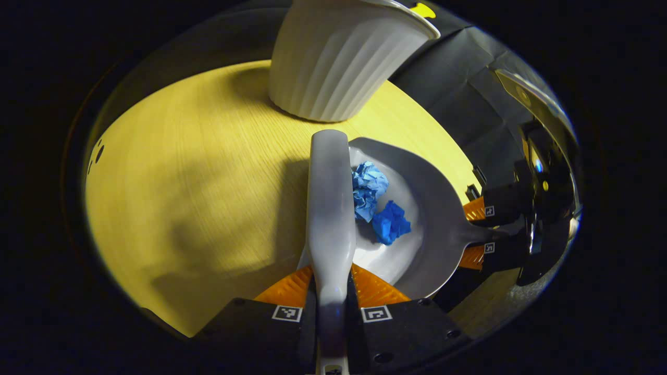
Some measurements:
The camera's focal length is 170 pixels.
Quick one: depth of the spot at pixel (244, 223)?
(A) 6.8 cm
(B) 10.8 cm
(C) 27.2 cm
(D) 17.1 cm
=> D
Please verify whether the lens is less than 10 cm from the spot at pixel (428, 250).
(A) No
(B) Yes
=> A
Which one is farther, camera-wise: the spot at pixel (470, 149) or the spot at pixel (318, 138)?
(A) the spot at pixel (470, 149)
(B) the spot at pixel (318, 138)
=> A
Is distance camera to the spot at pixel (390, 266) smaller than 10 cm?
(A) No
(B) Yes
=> A
